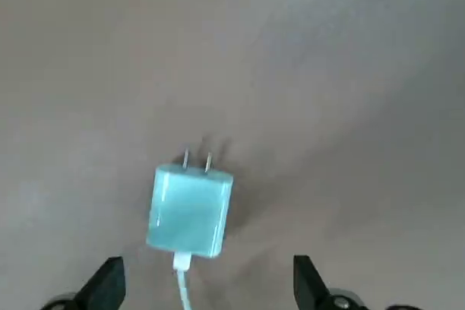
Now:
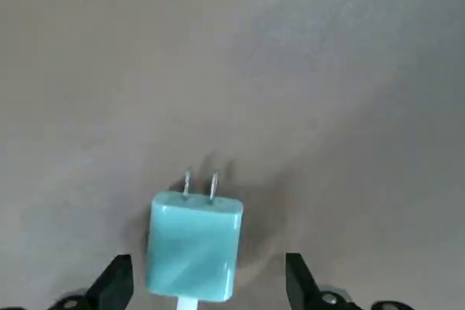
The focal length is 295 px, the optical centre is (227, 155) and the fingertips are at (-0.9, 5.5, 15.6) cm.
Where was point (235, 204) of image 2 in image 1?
[227, 176]
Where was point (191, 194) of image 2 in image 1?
[190, 167]
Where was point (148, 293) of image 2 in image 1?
[149, 248]
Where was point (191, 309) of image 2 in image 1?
[185, 264]
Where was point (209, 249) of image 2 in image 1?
[202, 211]
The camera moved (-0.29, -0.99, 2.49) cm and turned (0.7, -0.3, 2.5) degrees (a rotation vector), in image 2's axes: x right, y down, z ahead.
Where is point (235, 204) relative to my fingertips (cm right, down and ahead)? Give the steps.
Match in image 1: (227, 176)
Lens distortion: small
Without the rotation = (227, 176) rotated by (-0.7, 0.3, -2.5) degrees = (230, 180)
Parallax in y = 180 - 204 = -24 px
Pixels from centre = 180 - 155 = 25 px
Depth = (focal length * move down - pixels from centre * move ahead) / parallax = (295 * (-0.99) - 25 * 2.49) / (-24) = (-292.05 - 62.25) / (-24) = -354.3 / (-24) = 14.8 cm
Right of the camera = (x - centre x) * depth / focal length = (235 - 227) * 14.8 / 295 = 0.4 cm
Down from the camera = (y - centre y) * depth / focal length = (204 - 155) * 14.8 / 295 = 2.5 cm
From the fingertips = (right, down, depth) - fingertips = (0.4, 2.5, 14.8) - (-0.9, 5.5, 15.6) = (1.3, -3.0, -0.8) cm
If I closed now, would that point be between the fingertips? no
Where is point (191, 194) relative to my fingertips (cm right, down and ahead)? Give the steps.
Match in image 1: (190, 167)
Lens distortion: small
Without the rotation = (190, 167) rotated by (-0.7, 0.3, -2.5) degrees = (192, 172)
Parallax in y = 172 - 194 = -22 px
Pixels from centre = 172 - 155 = 17 px
Depth = (focal length * move down - pixels from centre * move ahead) / parallax = (295 * (-0.99) - 17 * 2.49) / (-22) = (-292.05 - 42.33) / (-22) = -334.38 / (-22) = 15.2 cm
Right of the camera = (x - centre x) * depth / focal length = (191 - 227) * 15.2 / 295 = -1.9 cm
Down from the camera = (y - centre y) * depth / focal length = (194 - 155) * 15.2 / 295 = 2.0 cm
From the fingertips = (right, down, depth) - fingertips = (-1.9, 2.0, 15.2) - (-0.9, 5.5, 15.6) = (-1.0, -3.5, -0.4) cm
If I closed now, would that point be between the fingertips? no
